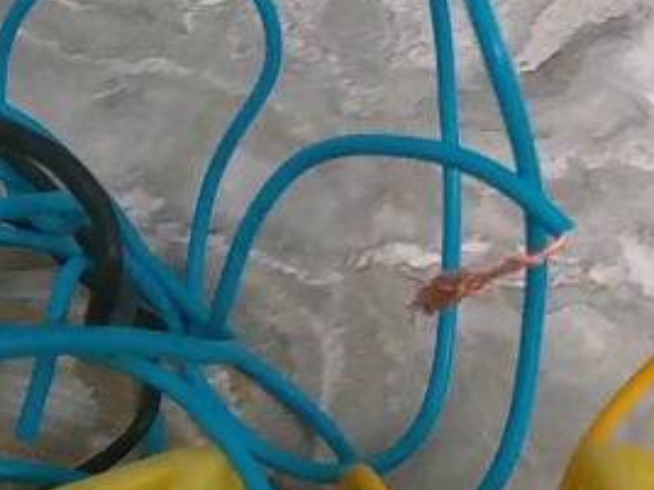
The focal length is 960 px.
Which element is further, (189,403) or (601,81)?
(601,81)

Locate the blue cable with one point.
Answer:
(447, 76)

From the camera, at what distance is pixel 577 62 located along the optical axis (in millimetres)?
135

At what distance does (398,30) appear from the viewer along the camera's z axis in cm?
13.3

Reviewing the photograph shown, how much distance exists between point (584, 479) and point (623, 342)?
3.2cm

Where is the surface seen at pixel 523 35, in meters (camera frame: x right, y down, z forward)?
(0.029, -0.031, 0.136)

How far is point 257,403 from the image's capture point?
0.109m

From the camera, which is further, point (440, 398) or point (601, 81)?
point (601, 81)

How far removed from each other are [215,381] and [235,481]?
0.018 metres

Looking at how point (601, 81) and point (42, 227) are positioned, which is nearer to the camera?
point (42, 227)

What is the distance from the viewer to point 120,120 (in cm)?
12.2

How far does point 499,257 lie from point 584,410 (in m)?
0.021

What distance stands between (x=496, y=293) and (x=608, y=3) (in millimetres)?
53

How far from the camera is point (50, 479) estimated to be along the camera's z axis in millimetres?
102

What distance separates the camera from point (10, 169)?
107 mm

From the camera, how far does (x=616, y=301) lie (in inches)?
4.73

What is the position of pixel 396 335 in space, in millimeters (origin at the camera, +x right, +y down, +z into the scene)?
(8, 10, 115)

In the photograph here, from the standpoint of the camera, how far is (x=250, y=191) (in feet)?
0.394
